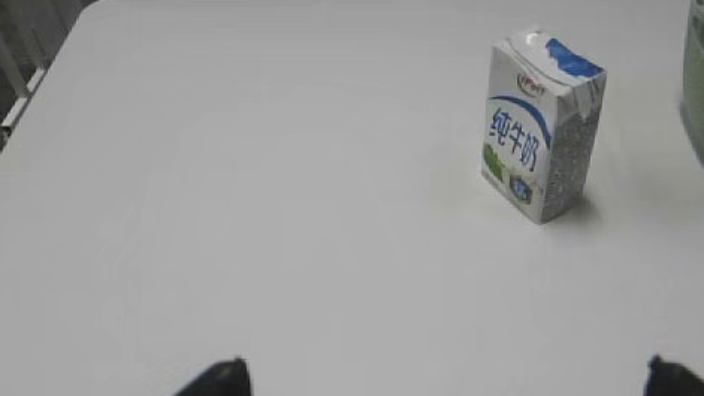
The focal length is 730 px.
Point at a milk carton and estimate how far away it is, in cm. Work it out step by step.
Pixel: (538, 126)
Edges: (525, 215), (553, 36)
Span in pixels = sqrt((553 - 525)**2 + (215 - 36)**2) = 181 px
Real span ~ 11.7 cm
Depth = focal length * real span / span in pixels = 730 * 11.7 / 181 = 47.2 cm
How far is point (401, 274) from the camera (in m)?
0.459
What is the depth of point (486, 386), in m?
0.400
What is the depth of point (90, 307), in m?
0.442
